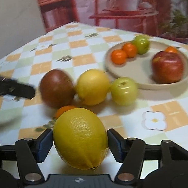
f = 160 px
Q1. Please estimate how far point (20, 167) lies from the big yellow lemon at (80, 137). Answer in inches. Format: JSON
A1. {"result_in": 2.4}

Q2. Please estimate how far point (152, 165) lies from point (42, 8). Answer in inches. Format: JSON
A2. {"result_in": 36.2}

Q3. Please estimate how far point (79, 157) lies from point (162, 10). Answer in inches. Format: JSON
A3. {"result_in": 43.4}

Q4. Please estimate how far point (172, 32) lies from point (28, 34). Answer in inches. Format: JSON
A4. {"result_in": 44.9}

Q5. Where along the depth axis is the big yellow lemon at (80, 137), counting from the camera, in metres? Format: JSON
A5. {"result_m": 0.118}

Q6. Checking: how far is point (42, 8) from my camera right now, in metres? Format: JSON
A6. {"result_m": 0.785}

